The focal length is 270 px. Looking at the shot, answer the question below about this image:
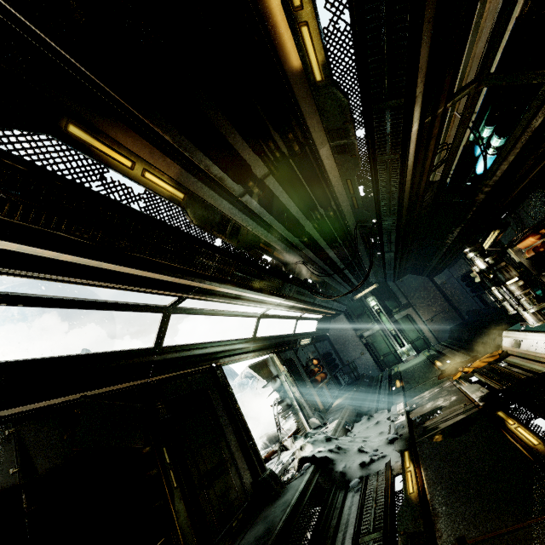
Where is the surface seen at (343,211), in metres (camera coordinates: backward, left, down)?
(-6.25, -1.63, -1.40)

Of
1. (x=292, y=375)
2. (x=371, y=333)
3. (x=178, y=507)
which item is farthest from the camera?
(x=371, y=333)

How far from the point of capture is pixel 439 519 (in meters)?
3.16

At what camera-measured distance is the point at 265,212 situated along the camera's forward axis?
17.1 feet

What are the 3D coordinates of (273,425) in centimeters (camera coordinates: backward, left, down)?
(-1875, -9, 1052)

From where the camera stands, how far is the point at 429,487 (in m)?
3.81

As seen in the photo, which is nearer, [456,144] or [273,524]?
[273,524]

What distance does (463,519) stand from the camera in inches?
117

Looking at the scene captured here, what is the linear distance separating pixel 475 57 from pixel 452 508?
5.97 m

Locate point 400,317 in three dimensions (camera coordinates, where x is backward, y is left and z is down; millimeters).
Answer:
(-16062, -7554, 2635)

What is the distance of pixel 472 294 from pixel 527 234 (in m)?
8.30

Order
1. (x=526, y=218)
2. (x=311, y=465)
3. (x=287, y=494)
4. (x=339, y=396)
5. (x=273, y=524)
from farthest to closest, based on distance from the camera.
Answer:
(x=339, y=396), (x=526, y=218), (x=311, y=465), (x=287, y=494), (x=273, y=524)

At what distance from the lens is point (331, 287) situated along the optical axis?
1212 cm

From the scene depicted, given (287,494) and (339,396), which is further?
(339,396)

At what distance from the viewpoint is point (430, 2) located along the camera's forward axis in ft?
7.11

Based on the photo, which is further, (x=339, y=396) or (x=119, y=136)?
(x=339, y=396)

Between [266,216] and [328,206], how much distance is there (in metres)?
1.38

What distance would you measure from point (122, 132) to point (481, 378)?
858 cm

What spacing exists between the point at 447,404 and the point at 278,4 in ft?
25.3

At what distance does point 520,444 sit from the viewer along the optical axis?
3658mm

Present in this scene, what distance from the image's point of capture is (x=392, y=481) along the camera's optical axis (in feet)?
14.7

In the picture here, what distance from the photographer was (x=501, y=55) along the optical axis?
144 inches

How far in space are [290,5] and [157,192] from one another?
214 cm
